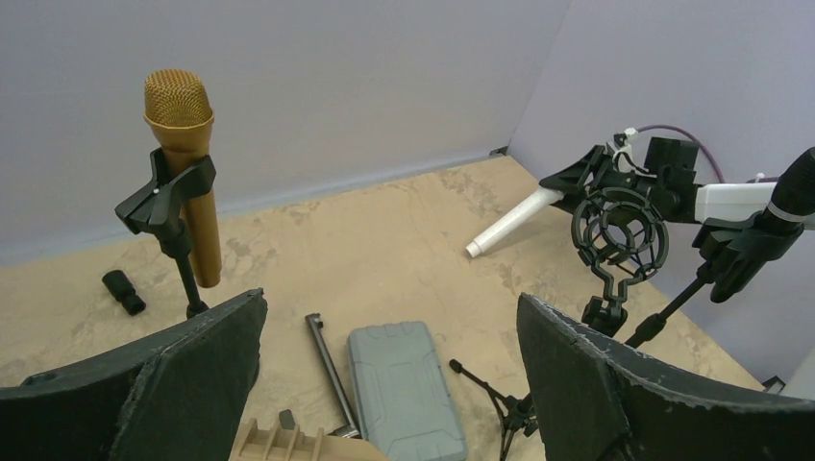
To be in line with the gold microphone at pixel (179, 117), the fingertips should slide 16.9 centimetres left.
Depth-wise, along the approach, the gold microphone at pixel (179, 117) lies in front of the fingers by 19.2 centimetres.
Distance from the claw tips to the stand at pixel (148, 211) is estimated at 26.1 centimetres.
